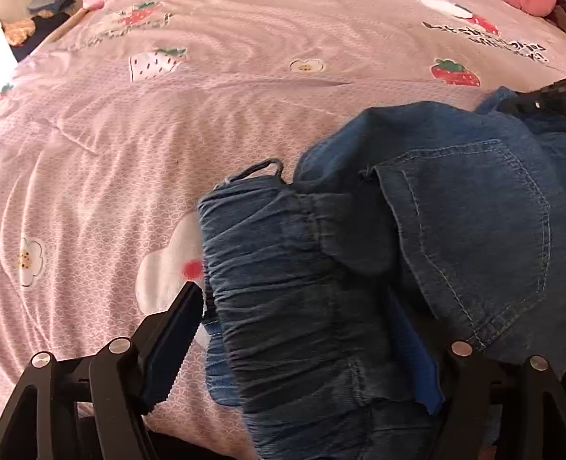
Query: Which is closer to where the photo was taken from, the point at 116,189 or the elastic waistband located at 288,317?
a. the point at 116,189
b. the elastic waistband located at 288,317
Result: b.
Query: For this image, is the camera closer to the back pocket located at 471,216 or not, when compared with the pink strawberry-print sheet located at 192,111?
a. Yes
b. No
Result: a.
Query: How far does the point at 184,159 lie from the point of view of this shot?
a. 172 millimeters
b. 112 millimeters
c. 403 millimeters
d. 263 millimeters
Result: a.
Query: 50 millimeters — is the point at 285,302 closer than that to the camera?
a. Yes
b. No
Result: b.
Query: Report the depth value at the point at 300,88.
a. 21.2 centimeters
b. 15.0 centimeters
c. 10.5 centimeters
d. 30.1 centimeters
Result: a.
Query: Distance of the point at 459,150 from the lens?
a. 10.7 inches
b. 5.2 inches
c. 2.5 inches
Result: b.
